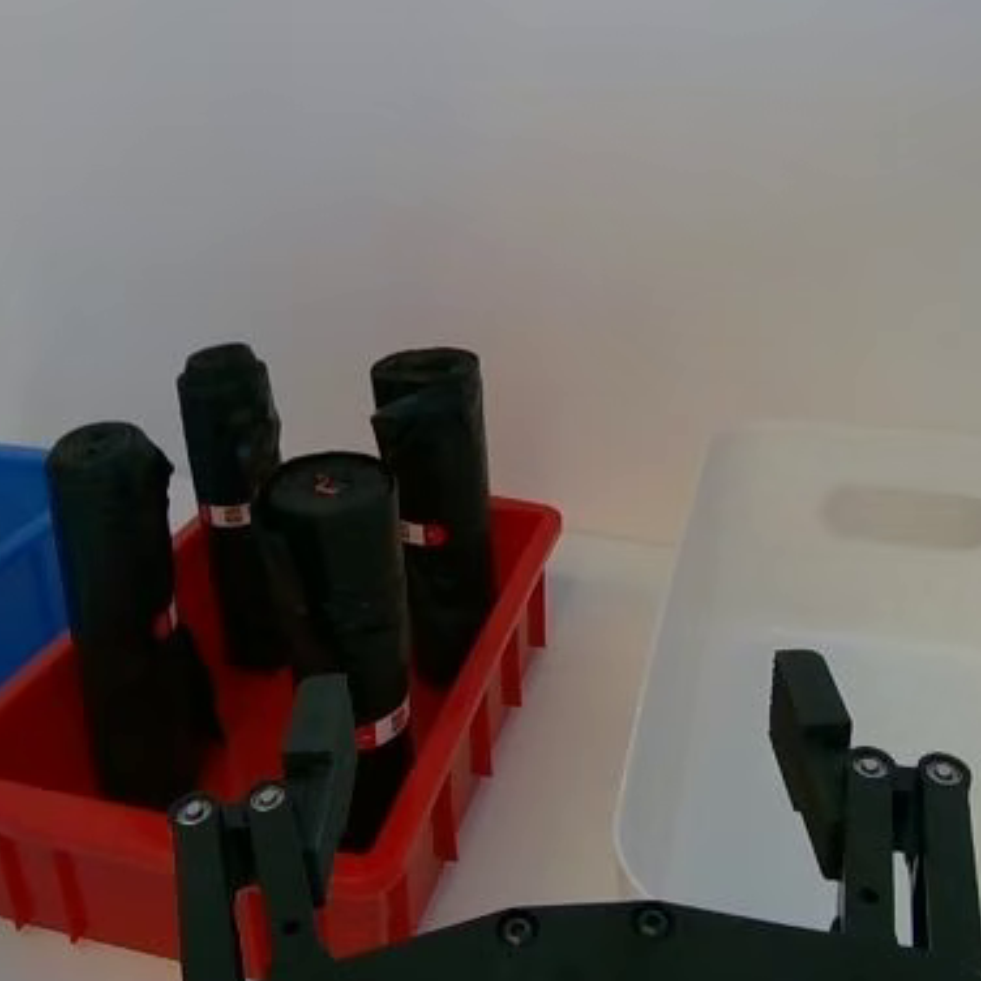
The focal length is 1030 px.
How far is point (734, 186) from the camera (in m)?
0.53
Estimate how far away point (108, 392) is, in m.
0.69
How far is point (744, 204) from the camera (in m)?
0.53
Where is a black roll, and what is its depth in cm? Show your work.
Pixel: (152, 713)
Edges: (70, 626), (173, 607)
Span in the image = sqrt((173 - 70)^2 + (626 - 607)^2) = 105 px
Physical span ≈ 3.7 cm
Depth = focal length * physical span / span in the image = 1030 * 3.7 / 105 = 36.3 cm
